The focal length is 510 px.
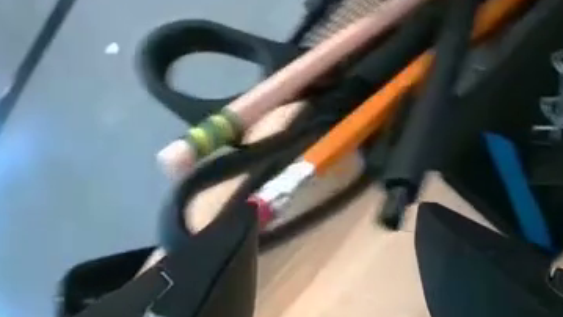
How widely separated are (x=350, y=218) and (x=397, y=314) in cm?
5.1

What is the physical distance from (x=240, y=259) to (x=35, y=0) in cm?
193.7

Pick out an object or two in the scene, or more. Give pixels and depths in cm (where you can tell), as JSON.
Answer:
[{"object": "wooden pencil", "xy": [330, 49]}, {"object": "black pen", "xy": [439, 90]}, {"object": "blue eraser", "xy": [510, 174], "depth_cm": 21.0}]

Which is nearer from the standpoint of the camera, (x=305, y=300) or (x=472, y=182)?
(x=472, y=182)

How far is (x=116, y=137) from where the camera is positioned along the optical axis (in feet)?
4.961

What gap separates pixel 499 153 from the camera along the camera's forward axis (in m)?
0.209

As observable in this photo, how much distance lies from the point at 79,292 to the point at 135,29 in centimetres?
132.1

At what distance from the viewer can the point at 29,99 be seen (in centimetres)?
172.8

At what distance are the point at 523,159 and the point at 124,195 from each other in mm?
1399

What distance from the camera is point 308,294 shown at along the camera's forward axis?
267mm

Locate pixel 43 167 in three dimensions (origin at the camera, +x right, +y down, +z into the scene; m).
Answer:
(-0.772, 0.027, 1.677)

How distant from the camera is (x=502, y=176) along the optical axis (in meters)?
0.213

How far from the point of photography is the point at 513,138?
203 millimetres

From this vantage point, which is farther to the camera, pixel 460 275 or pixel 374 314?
pixel 374 314

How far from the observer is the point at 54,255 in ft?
5.368

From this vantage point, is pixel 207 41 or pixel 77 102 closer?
pixel 207 41

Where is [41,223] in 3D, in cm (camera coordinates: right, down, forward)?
(-77.2, 20.9, 167.1)

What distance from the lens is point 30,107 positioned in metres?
1.722
